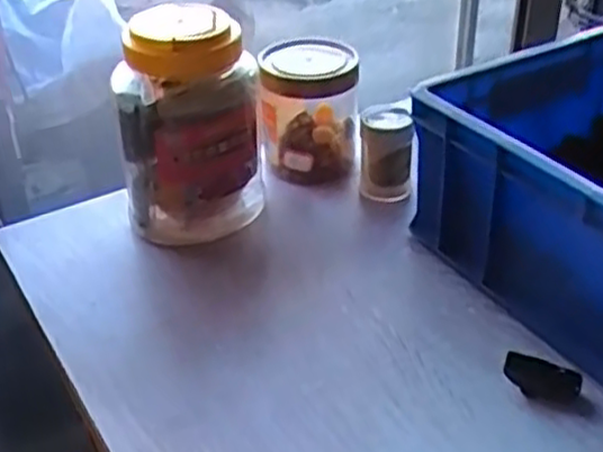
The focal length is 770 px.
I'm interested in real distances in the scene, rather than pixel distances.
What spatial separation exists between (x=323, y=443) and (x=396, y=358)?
0.085m

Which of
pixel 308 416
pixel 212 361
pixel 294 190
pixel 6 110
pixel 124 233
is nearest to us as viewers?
pixel 308 416

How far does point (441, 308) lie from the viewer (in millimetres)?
549

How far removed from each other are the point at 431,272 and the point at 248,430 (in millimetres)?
197

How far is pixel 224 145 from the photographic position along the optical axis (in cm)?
59.0

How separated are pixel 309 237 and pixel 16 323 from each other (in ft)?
1.740

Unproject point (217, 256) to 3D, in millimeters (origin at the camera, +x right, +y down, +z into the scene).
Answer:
(-67, 25, 621)

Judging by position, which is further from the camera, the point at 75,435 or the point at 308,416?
the point at 75,435

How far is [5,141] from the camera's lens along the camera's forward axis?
1.086 meters

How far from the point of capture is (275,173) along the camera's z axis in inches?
27.42

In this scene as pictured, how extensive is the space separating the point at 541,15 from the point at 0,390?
101.6 cm

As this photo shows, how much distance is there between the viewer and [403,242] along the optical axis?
62.2 cm

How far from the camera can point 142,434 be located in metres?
0.475

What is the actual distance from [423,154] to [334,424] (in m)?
0.225

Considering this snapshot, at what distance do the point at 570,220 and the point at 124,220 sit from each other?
0.351 metres

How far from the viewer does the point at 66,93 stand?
3.492 feet

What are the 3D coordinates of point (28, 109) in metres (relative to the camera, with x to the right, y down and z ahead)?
(-0.374, -0.159, 1.061)

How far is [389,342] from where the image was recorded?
52.3 centimetres

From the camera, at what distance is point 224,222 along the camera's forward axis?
632 mm

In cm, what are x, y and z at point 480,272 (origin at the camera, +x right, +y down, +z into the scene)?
(13.2, 3.4, 56.6)

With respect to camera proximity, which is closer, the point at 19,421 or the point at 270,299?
the point at 270,299

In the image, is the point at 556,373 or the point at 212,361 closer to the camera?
the point at 556,373

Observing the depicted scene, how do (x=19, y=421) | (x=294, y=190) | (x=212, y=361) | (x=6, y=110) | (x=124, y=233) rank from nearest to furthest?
1. (x=212, y=361)
2. (x=124, y=233)
3. (x=294, y=190)
4. (x=6, y=110)
5. (x=19, y=421)
